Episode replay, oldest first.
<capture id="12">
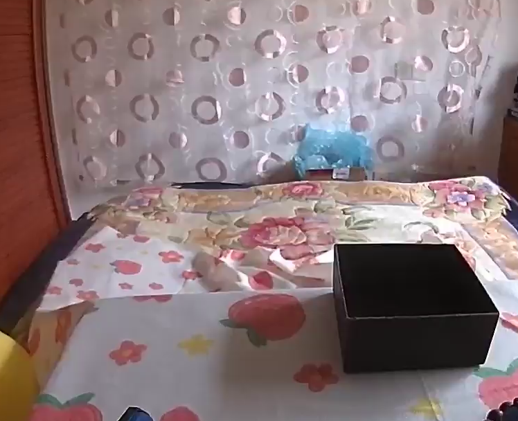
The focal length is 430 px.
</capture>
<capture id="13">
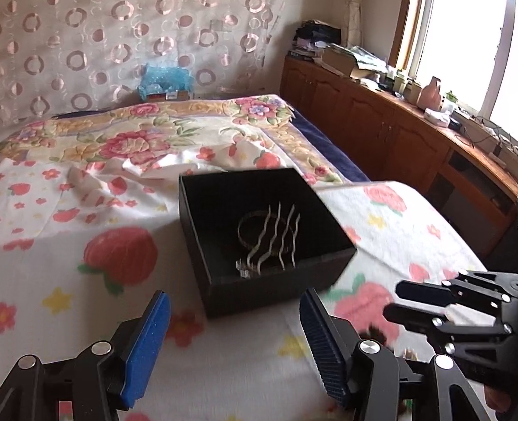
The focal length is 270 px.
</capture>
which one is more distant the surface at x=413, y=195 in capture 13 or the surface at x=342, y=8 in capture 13 The surface at x=342, y=8 in capture 13
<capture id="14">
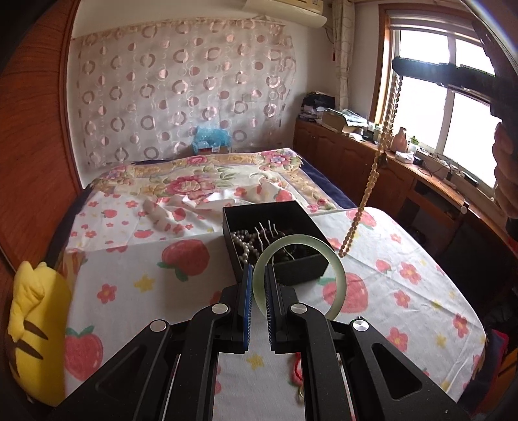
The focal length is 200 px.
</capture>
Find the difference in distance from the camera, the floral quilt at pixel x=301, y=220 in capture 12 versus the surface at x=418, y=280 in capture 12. About 91.8 centimeters
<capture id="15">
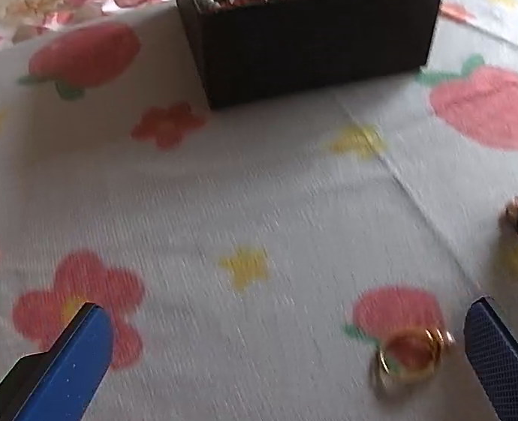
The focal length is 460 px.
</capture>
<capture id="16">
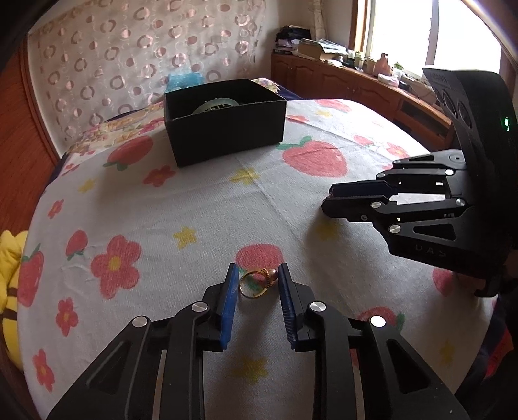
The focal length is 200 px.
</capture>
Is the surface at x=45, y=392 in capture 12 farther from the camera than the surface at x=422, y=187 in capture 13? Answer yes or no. No
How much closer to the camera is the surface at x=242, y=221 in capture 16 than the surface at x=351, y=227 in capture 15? 2.6 centimeters
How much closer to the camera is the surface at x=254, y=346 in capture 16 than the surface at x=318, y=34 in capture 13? 163.0 centimeters
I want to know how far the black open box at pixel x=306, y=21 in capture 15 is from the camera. About 19.9 centimeters
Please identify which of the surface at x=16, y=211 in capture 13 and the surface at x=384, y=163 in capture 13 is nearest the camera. The surface at x=16, y=211 in capture 13
